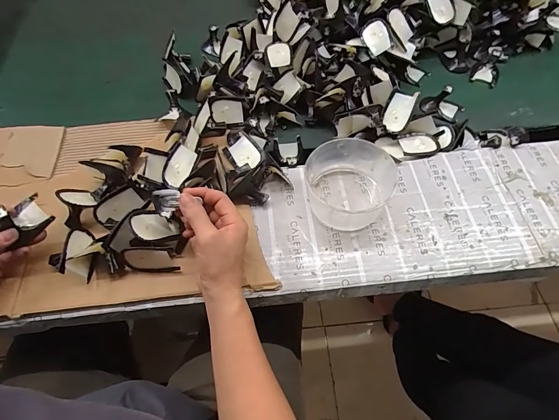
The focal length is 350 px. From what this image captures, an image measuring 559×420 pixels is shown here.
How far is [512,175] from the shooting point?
513 mm

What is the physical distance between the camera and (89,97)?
65.8 cm

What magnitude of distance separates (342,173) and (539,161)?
30.0cm

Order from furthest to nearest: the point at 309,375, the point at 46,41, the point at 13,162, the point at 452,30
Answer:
1. the point at 309,375
2. the point at 46,41
3. the point at 452,30
4. the point at 13,162

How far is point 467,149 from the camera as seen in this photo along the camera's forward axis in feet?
1.78

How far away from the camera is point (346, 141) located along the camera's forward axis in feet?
1.57

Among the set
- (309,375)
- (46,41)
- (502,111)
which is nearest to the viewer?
(502,111)

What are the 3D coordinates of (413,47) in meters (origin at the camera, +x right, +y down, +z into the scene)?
(0.234, -0.283, 0.607)

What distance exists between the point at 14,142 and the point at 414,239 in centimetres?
62.9

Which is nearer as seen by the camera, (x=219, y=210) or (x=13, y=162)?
(x=219, y=210)

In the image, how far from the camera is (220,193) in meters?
0.42

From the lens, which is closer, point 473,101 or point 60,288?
point 60,288

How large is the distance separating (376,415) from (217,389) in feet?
3.05

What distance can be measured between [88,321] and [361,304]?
0.93m

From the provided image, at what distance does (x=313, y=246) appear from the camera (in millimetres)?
466

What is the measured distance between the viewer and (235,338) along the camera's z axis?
0.36 meters

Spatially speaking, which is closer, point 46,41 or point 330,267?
point 330,267

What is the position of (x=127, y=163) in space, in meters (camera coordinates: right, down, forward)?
(-0.226, -0.069, 0.517)

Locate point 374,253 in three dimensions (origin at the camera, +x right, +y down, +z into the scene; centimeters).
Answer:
(12.3, 5.7, 45.3)

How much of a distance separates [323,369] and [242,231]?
92.1 cm

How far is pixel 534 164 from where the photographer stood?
0.52m

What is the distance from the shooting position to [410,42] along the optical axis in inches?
24.03

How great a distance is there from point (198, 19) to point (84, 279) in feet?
2.30
